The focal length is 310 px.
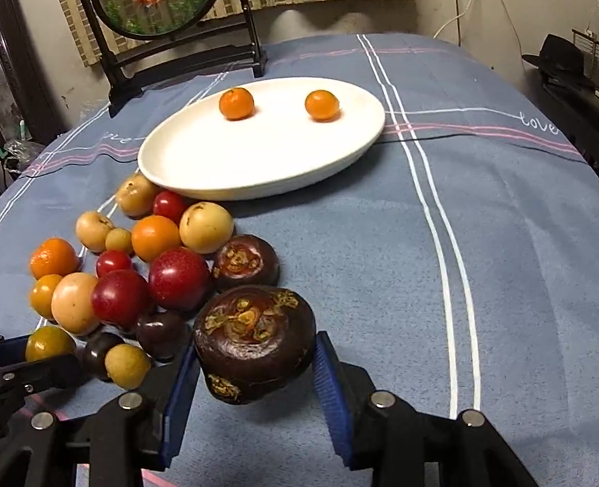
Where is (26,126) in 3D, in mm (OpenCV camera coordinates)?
(-1424, -673, 1119)

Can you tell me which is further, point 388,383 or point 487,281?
point 487,281

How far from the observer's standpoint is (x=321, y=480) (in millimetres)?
109

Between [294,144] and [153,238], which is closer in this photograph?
[153,238]

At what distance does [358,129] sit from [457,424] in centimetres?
28.1

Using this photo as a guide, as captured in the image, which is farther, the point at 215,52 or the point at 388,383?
the point at 215,52

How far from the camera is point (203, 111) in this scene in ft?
1.217

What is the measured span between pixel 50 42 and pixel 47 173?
1.380 metres

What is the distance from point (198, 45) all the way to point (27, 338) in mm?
1325

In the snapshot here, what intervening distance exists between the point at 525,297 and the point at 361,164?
173 mm

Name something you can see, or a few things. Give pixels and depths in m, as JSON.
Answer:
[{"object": "dark mangosteen", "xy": [253, 342], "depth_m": 0.105}, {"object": "bench", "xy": [518, 285], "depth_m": 0.162}]

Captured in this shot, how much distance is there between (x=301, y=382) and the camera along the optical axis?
0.481 feet

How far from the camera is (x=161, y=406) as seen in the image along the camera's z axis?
0.069 meters

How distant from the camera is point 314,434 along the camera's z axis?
0.127 metres

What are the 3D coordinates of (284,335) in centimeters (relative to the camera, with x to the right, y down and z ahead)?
(-0.5, 3.2, 10.8)

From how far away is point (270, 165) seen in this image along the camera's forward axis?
0.283 meters

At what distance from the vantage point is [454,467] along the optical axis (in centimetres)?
5.7

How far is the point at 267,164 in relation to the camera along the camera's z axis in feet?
0.939
